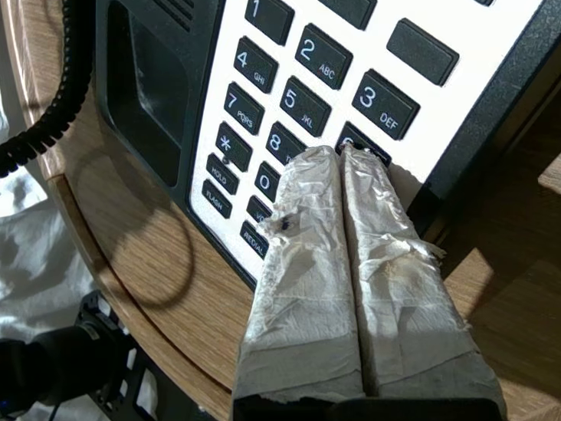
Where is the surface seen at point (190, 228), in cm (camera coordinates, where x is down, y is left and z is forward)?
(0.9, 4.5, 24.7)

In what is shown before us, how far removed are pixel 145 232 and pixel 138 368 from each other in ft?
1.32

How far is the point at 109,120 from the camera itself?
0.694 feet

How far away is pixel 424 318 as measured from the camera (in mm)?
82

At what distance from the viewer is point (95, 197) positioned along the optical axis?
31.1 centimetres

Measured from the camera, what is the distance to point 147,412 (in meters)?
0.62

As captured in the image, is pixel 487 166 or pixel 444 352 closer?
pixel 444 352

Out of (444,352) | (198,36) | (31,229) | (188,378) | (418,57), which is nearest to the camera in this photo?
(444,352)

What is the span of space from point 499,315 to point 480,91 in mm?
83

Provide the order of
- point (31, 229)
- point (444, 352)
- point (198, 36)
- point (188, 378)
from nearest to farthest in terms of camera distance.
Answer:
point (444, 352) < point (198, 36) < point (188, 378) < point (31, 229)

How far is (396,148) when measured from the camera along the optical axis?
110mm

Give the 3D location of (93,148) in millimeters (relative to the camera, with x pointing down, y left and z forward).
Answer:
(-37, 110, 293)

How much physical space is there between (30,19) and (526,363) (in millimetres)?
326

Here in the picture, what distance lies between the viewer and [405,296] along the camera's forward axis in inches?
3.38

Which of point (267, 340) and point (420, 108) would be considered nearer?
point (267, 340)

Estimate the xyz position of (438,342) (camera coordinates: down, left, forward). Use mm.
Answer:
(21, -25, 78)

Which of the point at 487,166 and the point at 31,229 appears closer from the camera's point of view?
the point at 487,166

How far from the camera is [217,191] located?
6.61 inches

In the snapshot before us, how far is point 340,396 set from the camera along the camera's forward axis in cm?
7.2

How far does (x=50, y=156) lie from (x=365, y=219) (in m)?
0.29

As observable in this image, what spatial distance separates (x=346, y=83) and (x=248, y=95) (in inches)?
1.37

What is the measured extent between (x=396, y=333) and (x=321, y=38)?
0.229 feet

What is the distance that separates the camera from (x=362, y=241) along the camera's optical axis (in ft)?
0.32
